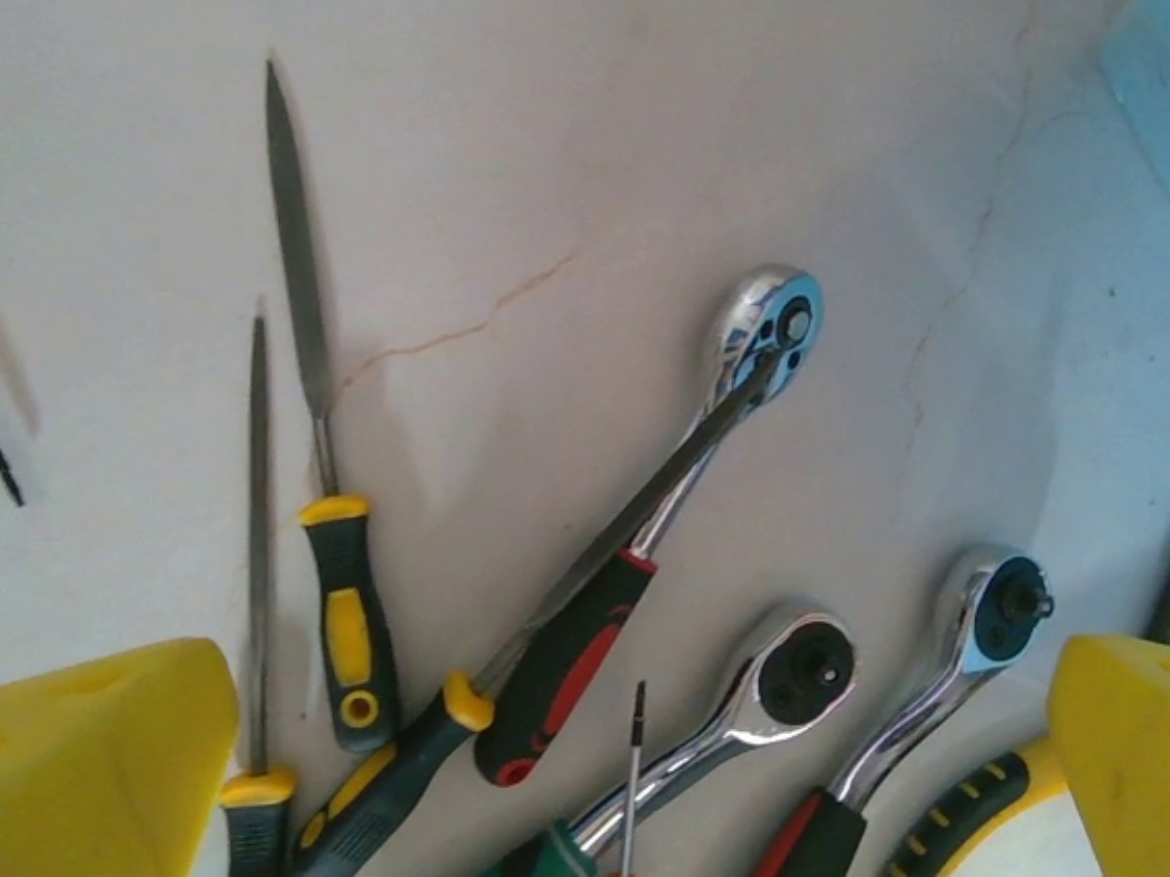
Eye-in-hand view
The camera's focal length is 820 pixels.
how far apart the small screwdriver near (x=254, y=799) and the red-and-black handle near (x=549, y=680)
2.9 in
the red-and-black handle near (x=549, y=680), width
0.7 in
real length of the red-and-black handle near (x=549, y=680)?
2.6 in
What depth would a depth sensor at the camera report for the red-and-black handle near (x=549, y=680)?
7.8 in
